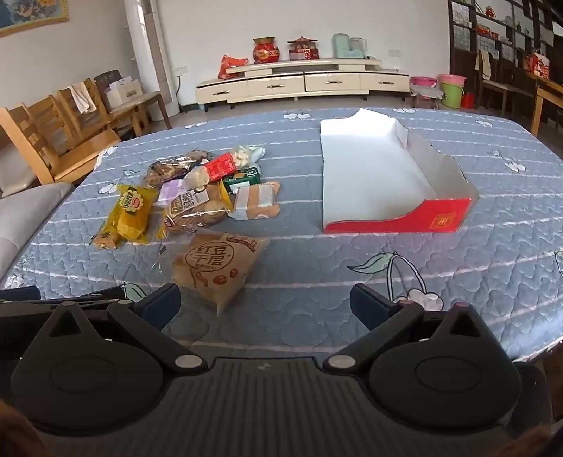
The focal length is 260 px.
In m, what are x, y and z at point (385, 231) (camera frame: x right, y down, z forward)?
(0.104, -0.001, 0.234)

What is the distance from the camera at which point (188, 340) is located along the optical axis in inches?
6.99

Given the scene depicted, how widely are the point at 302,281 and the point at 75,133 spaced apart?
2.085 m

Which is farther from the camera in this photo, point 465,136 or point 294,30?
point 294,30

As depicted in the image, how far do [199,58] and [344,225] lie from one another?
270.6 cm

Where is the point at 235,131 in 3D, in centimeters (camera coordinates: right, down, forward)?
(-7.4, -19.5, 48.0)

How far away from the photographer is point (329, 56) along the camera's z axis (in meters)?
2.020

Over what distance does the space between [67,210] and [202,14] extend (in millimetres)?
2509

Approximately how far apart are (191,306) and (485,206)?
0.336 metres

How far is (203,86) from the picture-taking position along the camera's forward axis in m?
2.216

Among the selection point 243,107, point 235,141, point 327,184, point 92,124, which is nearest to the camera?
point 327,184

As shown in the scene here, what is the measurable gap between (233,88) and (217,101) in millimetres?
325

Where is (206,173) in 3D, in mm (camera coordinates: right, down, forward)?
(-78, -68, 292)

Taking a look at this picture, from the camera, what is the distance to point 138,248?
0.262 m

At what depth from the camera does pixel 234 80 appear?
2172mm

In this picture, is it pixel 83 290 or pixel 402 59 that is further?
pixel 402 59

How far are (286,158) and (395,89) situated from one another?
7.489ft

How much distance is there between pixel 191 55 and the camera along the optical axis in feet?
6.951

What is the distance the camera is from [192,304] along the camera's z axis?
0.201m

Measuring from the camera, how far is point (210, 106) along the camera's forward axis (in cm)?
253.0

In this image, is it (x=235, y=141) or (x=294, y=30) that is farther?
(x=294, y=30)

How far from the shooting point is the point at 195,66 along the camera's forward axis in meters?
2.209

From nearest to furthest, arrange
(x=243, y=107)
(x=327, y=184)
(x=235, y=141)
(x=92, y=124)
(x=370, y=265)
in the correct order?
1. (x=370, y=265)
2. (x=327, y=184)
3. (x=235, y=141)
4. (x=92, y=124)
5. (x=243, y=107)
